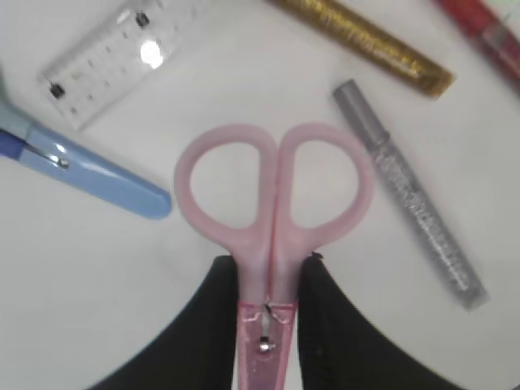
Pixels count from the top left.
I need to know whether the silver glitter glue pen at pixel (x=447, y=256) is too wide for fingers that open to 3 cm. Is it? No
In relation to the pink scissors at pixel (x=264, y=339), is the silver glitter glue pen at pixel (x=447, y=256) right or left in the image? Right
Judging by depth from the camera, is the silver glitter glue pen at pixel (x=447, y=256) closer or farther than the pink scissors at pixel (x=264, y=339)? Farther
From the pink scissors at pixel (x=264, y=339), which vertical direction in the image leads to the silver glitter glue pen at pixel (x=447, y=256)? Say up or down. Up
